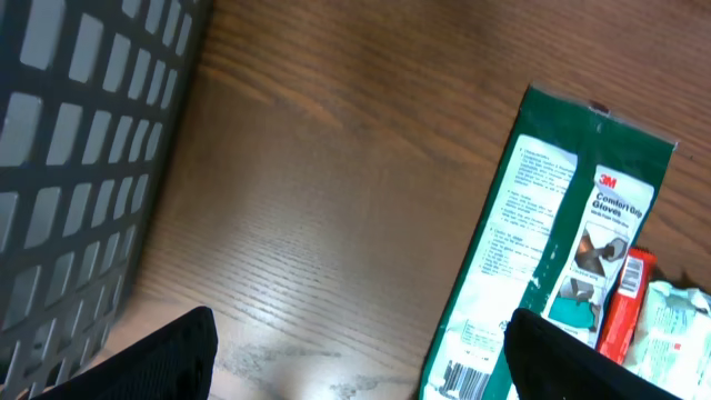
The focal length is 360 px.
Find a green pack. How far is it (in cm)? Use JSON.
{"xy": [573, 190], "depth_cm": 29.0}
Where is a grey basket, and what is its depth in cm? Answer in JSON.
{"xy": [97, 55], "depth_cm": 15.2}
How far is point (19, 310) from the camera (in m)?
0.156
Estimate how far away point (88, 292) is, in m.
0.211
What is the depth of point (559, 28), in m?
0.292
